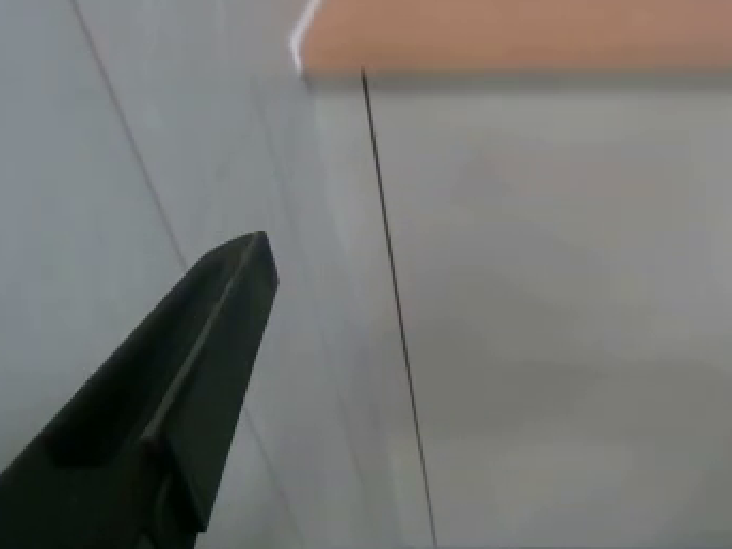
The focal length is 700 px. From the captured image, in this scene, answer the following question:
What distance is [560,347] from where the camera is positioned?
1.812 feet

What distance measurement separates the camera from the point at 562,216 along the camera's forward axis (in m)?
0.46

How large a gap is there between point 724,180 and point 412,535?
581 mm

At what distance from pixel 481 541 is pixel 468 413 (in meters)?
0.27

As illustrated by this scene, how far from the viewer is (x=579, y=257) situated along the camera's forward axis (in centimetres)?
48.2

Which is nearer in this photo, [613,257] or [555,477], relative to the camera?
[613,257]

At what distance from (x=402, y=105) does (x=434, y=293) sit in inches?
6.23

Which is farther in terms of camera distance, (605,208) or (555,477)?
(555,477)

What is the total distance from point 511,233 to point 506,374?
0.524 ft

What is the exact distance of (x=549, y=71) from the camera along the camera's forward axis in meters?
0.39

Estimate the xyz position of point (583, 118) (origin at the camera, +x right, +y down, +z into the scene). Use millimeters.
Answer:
(130, -93, 403)

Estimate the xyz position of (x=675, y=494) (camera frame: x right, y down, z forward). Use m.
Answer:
(0.330, 0.236, 0.700)

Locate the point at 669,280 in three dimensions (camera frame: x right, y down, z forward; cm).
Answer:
(22.4, 0.5, 48.8)

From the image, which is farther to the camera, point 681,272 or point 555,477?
point 555,477

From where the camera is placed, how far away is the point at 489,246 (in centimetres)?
48.3

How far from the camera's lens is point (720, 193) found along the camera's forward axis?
429 mm

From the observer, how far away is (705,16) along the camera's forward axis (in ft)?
1.23

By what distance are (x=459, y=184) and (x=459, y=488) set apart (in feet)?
1.31

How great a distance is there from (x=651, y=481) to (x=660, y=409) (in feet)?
0.44

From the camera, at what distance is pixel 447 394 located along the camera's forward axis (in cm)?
61.0

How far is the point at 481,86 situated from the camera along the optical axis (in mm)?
399
